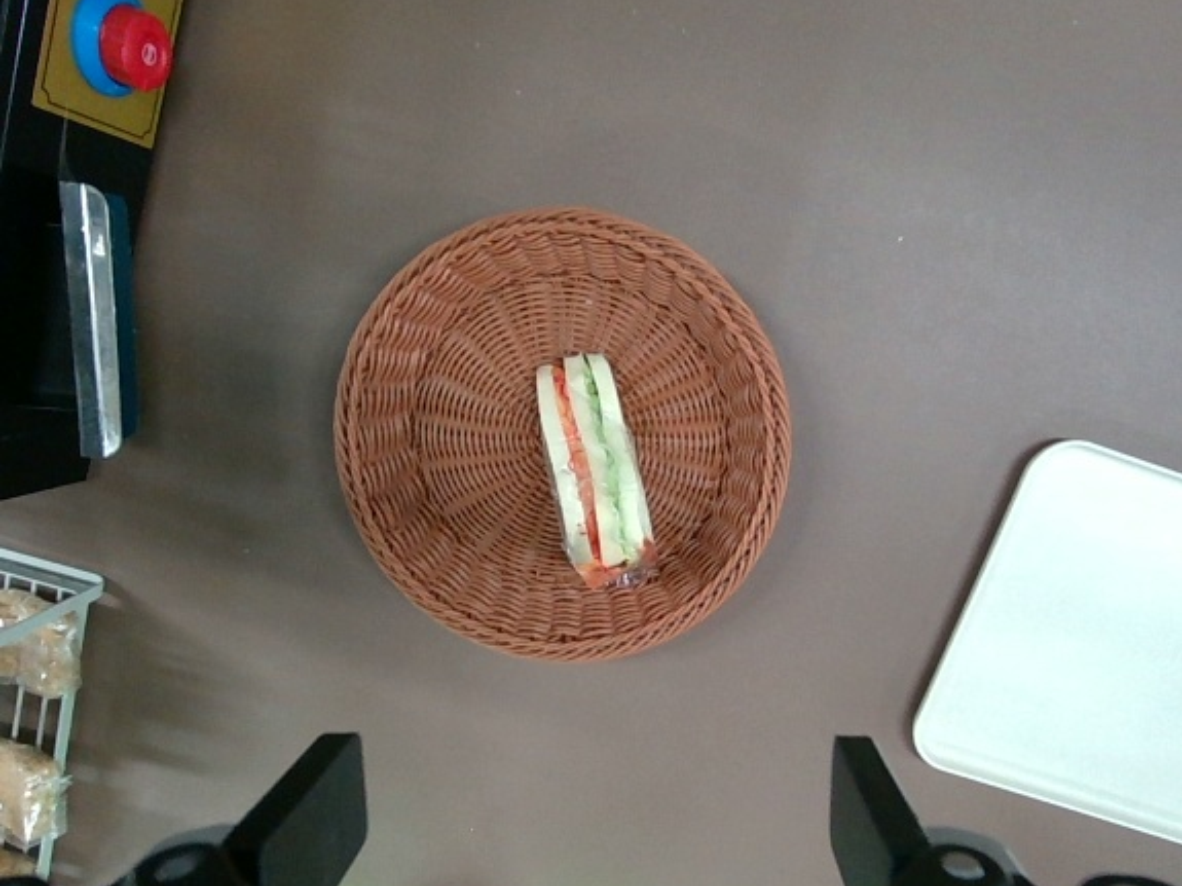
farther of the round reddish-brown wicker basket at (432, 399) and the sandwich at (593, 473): The round reddish-brown wicker basket.
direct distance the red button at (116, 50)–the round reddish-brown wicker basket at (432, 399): 0.258 m.
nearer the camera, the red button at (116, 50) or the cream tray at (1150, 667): The red button.
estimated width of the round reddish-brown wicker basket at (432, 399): 0.294 m.
